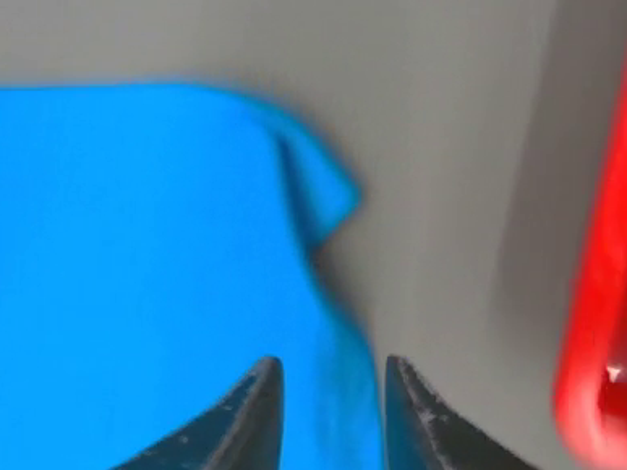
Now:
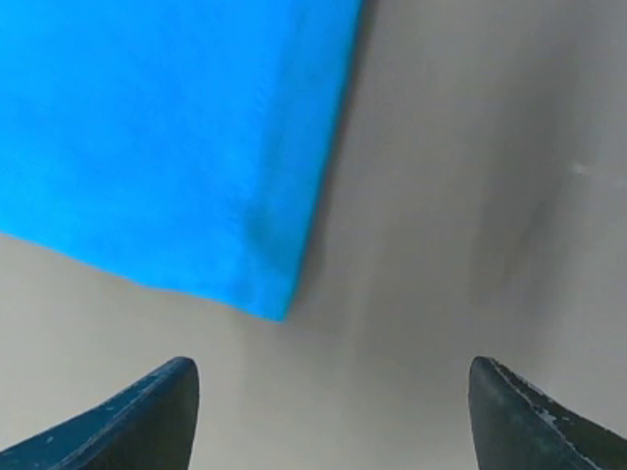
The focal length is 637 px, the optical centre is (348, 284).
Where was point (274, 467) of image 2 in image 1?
out of view
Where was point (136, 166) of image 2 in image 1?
out of view
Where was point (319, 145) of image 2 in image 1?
out of view
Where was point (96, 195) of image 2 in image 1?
out of view
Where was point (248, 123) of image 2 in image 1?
out of view
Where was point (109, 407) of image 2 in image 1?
on the gripper
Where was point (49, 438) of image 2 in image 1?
on the gripper
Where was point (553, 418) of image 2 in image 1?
on the gripper
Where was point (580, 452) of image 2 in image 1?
on the gripper
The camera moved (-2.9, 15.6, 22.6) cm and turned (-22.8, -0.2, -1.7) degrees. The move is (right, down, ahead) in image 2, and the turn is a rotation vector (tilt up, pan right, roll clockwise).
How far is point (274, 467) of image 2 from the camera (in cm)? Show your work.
Same point in image 1: out of view, so can't triangulate
Depth ≈ 19.3 cm
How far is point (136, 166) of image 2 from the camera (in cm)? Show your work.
Same point in image 1: out of view, so can't triangulate
Depth ≈ 15.7 cm
